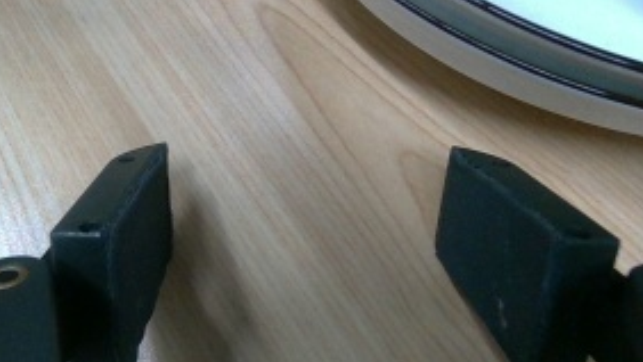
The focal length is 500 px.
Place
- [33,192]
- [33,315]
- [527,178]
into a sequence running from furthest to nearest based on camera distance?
[33,192] → [527,178] → [33,315]

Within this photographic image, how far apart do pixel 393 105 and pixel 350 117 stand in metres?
0.01

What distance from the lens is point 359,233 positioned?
0.11m

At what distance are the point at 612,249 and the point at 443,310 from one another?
42 millimetres

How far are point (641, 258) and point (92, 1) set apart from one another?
152 mm

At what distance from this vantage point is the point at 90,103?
0.388ft

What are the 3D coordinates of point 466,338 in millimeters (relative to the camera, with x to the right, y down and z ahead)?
(28, 31, 103)

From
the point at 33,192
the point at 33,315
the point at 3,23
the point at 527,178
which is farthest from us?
the point at 3,23

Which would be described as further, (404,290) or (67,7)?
(67,7)

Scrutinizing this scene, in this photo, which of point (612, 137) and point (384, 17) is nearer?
point (384, 17)

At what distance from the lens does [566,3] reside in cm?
13.6

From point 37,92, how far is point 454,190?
10.3cm

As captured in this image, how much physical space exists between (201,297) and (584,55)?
0.269ft

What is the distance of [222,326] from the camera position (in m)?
0.10

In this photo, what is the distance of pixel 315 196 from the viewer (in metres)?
0.11

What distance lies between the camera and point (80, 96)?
0.12 m

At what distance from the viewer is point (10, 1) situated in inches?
5.17

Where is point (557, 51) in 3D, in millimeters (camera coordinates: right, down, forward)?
(39, -22, 89)

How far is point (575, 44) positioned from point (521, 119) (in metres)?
0.04

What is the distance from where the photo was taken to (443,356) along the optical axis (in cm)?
10.1

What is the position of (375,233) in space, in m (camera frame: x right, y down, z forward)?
(0.011, 0.011, 0.111)

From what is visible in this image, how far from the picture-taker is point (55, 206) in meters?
0.10

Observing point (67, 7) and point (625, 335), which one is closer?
point (625, 335)
